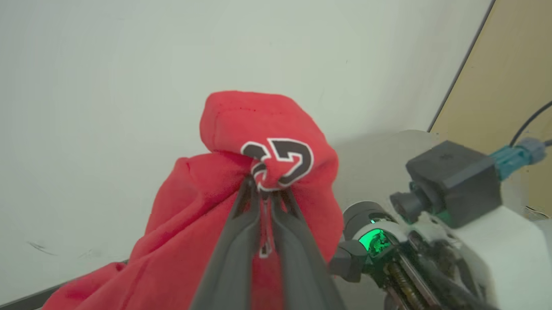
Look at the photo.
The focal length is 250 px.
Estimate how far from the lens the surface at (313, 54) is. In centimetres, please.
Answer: 64 centimetres
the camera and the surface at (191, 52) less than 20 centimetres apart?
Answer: no
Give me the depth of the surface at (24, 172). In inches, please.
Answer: 15 inches
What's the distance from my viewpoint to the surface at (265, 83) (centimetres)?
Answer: 61 centimetres
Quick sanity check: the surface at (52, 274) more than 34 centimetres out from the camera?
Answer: yes
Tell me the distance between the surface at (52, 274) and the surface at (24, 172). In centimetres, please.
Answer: 25 centimetres
